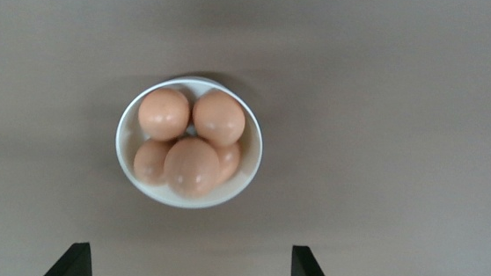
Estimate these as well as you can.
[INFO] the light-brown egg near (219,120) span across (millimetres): 45
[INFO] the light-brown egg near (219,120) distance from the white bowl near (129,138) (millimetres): 83
